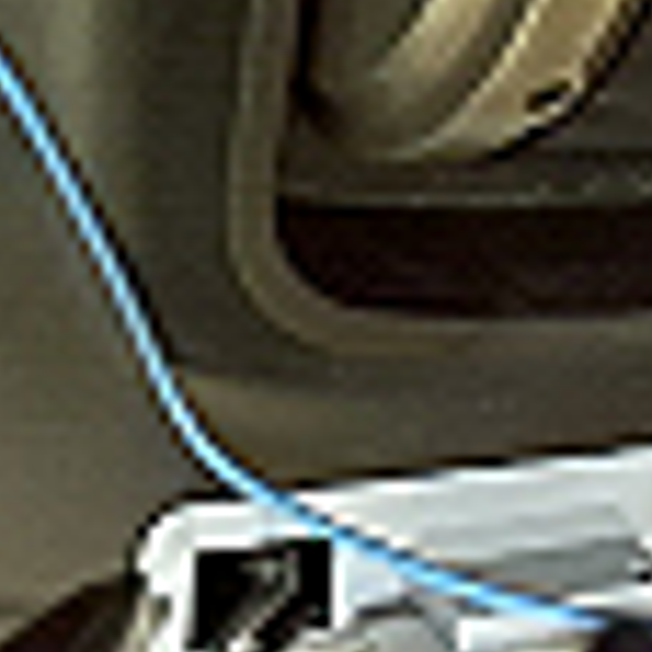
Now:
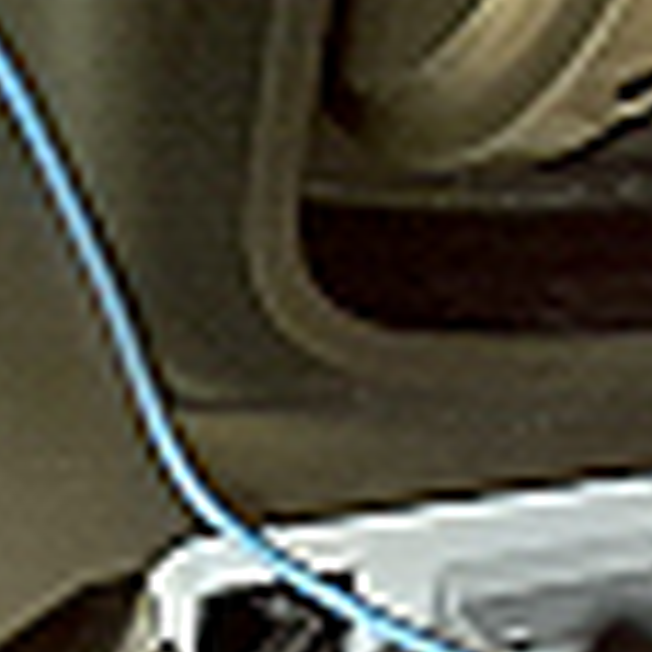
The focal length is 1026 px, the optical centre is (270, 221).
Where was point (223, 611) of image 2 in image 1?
[213, 570]
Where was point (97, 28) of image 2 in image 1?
[94, 41]
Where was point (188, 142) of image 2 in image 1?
[175, 142]
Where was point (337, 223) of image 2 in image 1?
[313, 214]
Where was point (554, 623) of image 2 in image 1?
[519, 584]
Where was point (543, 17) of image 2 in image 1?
[471, 27]
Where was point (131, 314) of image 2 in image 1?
[126, 296]
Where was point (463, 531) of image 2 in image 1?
[435, 500]
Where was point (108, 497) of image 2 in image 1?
[107, 463]
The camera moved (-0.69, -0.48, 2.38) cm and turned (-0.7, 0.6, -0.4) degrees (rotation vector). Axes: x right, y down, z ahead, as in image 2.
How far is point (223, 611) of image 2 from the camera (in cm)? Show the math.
Same point in image 1: (213, 570)
Lens distortion: small
Corrected for the turn = (213, 570) rotated by (0.7, -0.6, 0.4) degrees = (200, 556)
Disparity in y = 556 - 611 = -55 px
Pixels from centre = 556 - 221 = 335 px
Depth = (focal length · move down - pixels from centre · move ahead) / disparity = (1026 · (-0.48) - 335 · 2.38) / (-55) = (-492.48 - 797.3) / (-55) = -1289.78 / (-55) = 23.5 cm
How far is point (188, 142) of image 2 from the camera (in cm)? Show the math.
Same point in image 1: (175, 142)
Lens distortion: small
Corrected for the turn = (175, 142) rotated by (0.7, -0.6, 0.4) degrees = (165, 129)
Disparity in x = 165 - 188 = -23 px
Pixels from centre = 165 - 270 = -105 px
Depth = (focal length · move right - pixels from centre · move ahead) / disparity = (1026 · (-0.69) - (-105) · 2.38) / (-23) = (-707.94 - (-249.9)) / (-23) = -458.04 / (-23) = 19.9 cm
